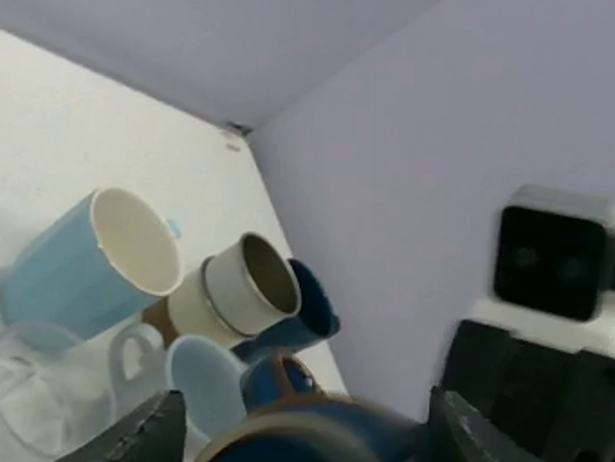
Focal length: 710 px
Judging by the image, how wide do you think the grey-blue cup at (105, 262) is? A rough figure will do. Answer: roughly 8 centimetres
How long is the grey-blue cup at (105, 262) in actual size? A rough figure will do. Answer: roughly 13 centimetres
